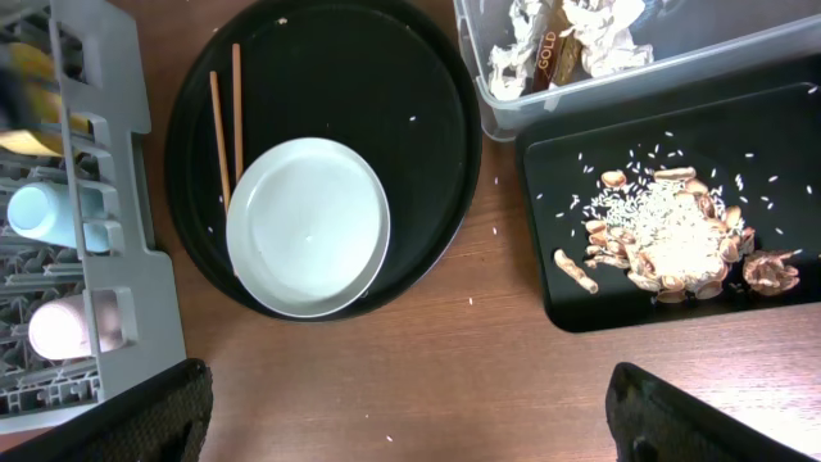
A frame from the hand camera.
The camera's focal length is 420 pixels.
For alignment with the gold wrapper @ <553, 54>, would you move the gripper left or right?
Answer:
right
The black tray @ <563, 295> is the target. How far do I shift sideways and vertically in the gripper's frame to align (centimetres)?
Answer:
right: 14.6 and down: 14.8
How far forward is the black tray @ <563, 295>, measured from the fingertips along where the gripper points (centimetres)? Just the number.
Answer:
26.0
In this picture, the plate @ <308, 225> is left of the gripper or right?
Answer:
left
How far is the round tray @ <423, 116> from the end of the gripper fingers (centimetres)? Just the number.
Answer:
36.9
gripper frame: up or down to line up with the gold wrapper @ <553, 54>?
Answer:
up
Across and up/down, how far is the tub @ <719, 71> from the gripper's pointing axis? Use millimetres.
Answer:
right: 267 and up: 48
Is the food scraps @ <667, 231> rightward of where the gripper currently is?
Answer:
yes
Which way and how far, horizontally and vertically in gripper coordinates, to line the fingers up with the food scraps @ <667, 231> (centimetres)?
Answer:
right: 23.2 and down: 8.4
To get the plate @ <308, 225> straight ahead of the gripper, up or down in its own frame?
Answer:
down
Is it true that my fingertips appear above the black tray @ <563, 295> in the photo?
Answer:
no
